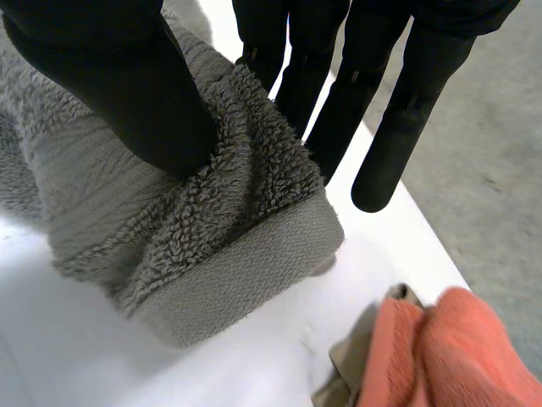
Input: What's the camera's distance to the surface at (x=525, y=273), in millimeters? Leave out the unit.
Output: 492
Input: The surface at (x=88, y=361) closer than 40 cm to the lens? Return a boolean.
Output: True
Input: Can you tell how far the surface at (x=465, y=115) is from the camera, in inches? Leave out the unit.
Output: 19.1
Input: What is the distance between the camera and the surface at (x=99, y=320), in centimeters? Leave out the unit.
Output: 16.9
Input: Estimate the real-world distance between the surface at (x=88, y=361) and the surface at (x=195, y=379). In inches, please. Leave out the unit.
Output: 2.3
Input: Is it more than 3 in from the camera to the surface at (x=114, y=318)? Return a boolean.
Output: True
